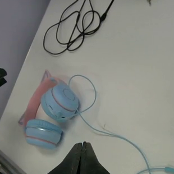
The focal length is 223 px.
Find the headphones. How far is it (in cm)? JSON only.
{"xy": [60, 102], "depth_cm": 45.8}
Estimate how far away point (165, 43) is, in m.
0.41
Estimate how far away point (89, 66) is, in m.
0.52
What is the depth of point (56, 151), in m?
0.52
